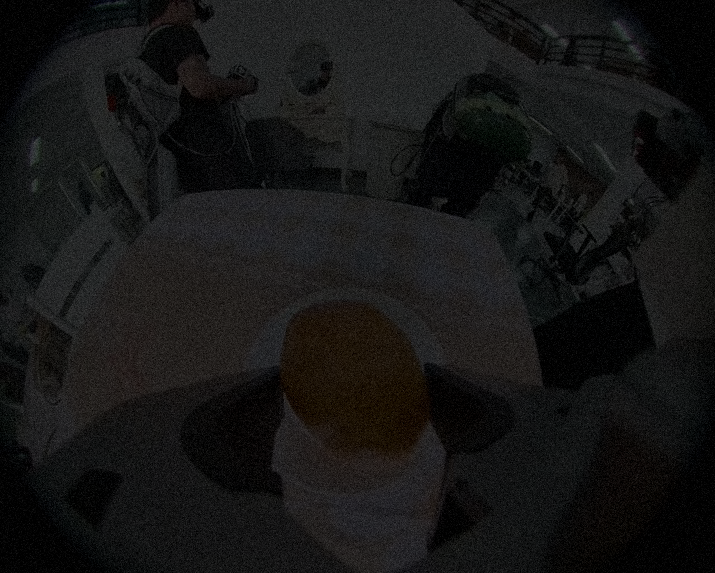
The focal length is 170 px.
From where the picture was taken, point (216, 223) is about 211 mm away.
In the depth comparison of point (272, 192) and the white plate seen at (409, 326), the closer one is the white plate seen at (409, 326).
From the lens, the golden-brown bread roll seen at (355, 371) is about 59 mm away.
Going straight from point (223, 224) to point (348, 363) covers 278 mm.
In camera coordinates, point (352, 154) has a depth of 1681 mm.
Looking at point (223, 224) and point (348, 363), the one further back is point (223, 224).
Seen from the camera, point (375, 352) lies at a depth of 64 mm.
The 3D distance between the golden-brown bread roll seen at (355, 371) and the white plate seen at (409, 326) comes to 87 mm.
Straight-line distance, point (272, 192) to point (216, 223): 109 mm.
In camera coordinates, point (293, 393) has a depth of 61 mm.
